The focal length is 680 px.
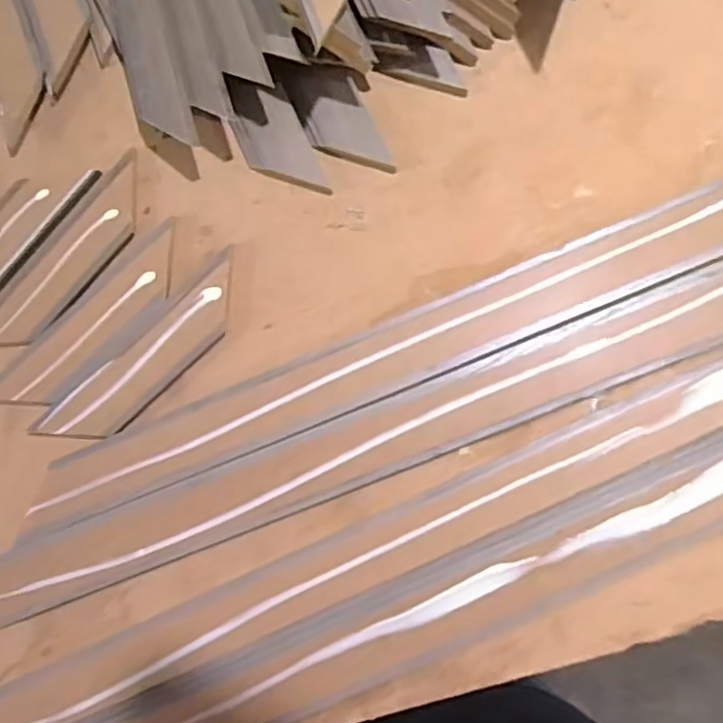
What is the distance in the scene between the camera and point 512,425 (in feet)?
1.456

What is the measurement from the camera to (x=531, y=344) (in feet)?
1.465

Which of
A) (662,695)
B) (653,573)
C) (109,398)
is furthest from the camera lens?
(662,695)

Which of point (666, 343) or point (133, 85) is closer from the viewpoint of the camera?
point (666, 343)

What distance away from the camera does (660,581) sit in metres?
0.422

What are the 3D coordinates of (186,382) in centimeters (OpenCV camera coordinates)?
(-12.1, 1.4, 46.5)

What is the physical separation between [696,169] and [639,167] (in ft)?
0.112

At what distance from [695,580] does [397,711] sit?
0.196 meters

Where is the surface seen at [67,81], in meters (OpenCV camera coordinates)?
(-0.221, -0.211, 0.498)

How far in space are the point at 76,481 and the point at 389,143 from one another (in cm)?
31.8

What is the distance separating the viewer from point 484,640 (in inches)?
16.87

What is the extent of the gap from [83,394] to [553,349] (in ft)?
1.043

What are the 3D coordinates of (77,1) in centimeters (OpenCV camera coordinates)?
(-21.2, -26.9, 49.2)

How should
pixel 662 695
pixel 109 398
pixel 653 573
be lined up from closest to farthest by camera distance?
pixel 653 573 → pixel 109 398 → pixel 662 695

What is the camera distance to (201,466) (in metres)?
0.457

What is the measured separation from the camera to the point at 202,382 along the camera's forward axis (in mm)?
465

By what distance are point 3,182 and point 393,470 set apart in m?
0.355

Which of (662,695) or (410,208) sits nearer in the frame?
(410,208)

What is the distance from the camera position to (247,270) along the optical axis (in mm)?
475

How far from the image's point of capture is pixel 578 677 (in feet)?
4.032

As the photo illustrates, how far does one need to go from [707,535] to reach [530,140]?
273mm

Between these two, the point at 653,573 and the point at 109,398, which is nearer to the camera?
the point at 653,573

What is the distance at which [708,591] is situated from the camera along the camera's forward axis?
0.420 meters
